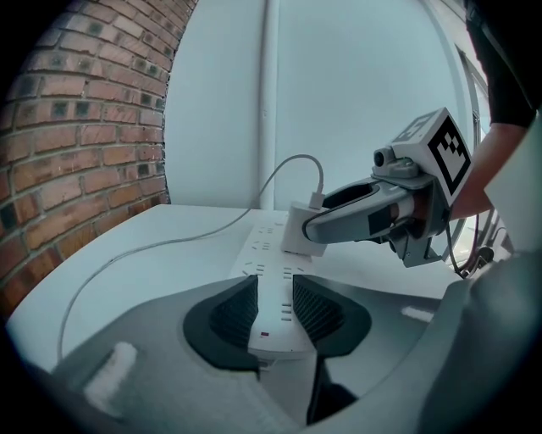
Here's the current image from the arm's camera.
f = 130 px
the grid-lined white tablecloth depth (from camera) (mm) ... not in frame
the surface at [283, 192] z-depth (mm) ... 391
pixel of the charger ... [300, 229]
